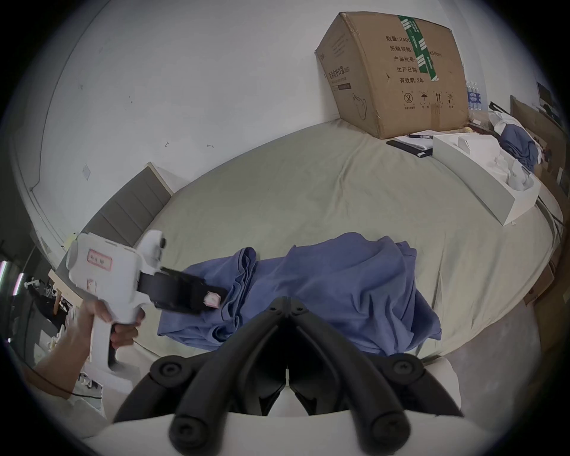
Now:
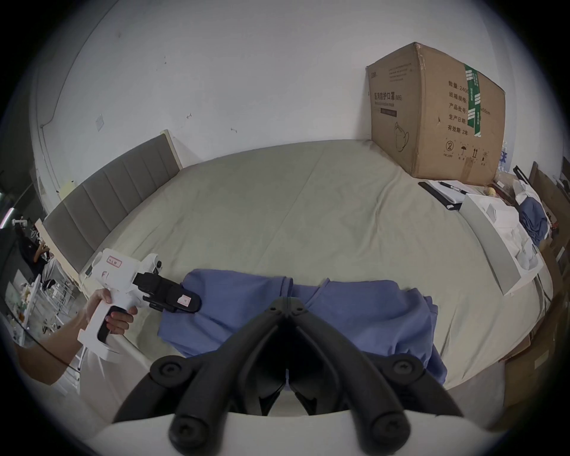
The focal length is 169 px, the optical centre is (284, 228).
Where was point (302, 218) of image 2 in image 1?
[273, 204]
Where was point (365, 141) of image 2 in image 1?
[333, 121]
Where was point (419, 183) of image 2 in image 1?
[387, 142]
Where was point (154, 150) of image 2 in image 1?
[142, 183]
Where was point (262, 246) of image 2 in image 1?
[240, 236]
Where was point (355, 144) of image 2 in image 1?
[324, 126]
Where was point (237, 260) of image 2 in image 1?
[221, 254]
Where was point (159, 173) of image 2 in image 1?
[152, 203]
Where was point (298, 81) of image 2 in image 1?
[255, 84]
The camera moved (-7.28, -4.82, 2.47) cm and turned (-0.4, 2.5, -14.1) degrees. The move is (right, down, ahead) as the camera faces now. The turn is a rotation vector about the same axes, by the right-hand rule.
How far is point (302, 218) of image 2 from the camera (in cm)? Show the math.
In image 1: (273, 204)
Lens distortion: small
Without the rotation = (273, 204) rotated by (0.4, -2.5, 14.1) degrees = (272, 200)
Shift in x = 272 - 302 = -30 px
Pixels from centre = 272 - 284 = -12 px
Depth = (focal length × move right - pixels from centre × move ahead) / shift = (169 × (-7.28) - (-12) × 2.47) / (-30) = (-1230.32 - (-29.64)) / (-30) = -1200.68 / (-30) = 40.0 cm
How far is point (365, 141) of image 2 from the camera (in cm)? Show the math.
In image 1: (333, 121)
Lens distortion: too large to triangulate
Depth by eye ≈ 88.2 cm
